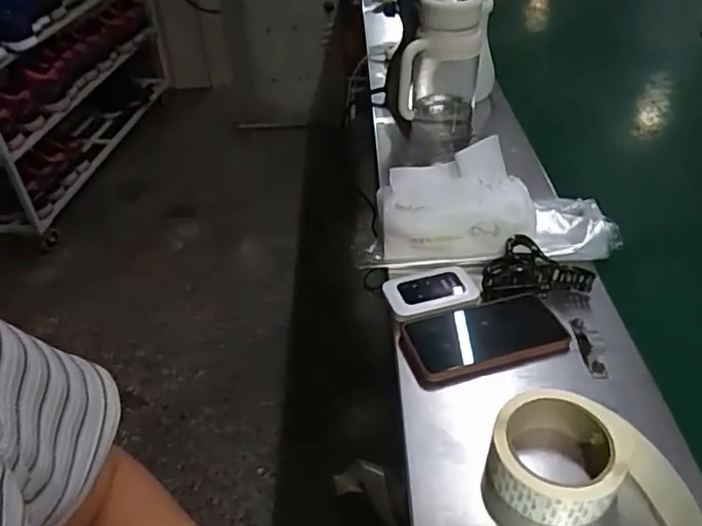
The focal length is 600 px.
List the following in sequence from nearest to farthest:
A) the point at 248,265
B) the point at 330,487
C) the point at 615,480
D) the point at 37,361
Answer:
the point at 37,361, the point at 615,480, the point at 330,487, the point at 248,265

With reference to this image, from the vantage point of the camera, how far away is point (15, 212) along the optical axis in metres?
1.82

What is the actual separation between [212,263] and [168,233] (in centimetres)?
24.6

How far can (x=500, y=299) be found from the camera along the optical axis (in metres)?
0.66

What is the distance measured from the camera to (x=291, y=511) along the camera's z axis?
1.22 m

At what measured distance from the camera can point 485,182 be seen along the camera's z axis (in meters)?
0.69

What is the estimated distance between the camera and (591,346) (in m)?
0.59

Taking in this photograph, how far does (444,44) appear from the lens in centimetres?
91.3

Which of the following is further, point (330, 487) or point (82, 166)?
point (82, 166)

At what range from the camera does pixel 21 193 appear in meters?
1.78

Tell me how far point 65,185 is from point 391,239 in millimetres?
1622

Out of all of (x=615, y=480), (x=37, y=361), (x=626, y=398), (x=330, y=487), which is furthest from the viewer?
(x=330, y=487)

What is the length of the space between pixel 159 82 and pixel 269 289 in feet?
4.13

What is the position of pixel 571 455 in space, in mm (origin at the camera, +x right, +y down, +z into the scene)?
(191, 168, 524)

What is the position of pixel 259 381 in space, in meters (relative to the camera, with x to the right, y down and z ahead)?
(-0.228, 0.294, 1.470)

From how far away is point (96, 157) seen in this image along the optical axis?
210.4 cm

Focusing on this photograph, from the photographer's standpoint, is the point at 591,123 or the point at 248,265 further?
the point at 248,265

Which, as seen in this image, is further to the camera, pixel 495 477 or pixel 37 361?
pixel 495 477

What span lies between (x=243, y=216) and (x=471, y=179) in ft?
4.81

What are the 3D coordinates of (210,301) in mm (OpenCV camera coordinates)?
(-420, 114, 1767)

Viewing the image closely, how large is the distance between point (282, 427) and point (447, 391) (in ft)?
2.78

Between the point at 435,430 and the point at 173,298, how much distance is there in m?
1.41

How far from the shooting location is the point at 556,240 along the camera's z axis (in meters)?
0.72
